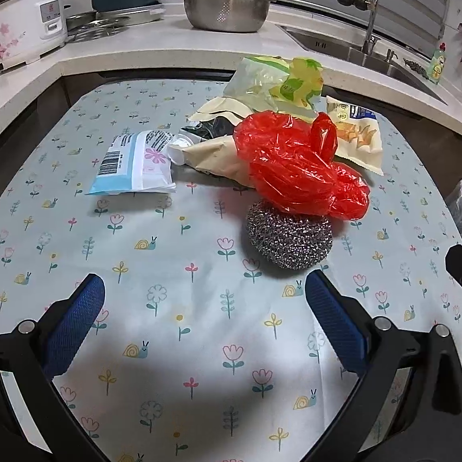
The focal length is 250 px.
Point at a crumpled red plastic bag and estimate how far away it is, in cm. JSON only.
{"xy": [298, 164], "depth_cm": 16.6}
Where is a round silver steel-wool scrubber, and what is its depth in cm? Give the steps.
Position in the image: (290, 235)
Endpoints: (279, 267), (294, 214)
Apparent span = sqrt((294 - 279)^2 + (267 - 214)^2) = 55 px
Physical span: about 4.3 cm
Distance = focal length * physical span / apparent span = 250 * 4.3 / 55 = 19.5 cm
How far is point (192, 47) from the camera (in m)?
0.417
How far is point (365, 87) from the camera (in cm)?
41.4
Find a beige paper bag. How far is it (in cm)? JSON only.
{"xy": [214, 154], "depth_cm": 24.3}
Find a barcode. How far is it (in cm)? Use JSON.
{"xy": [110, 162], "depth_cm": 22.9}
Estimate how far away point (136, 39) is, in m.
0.487
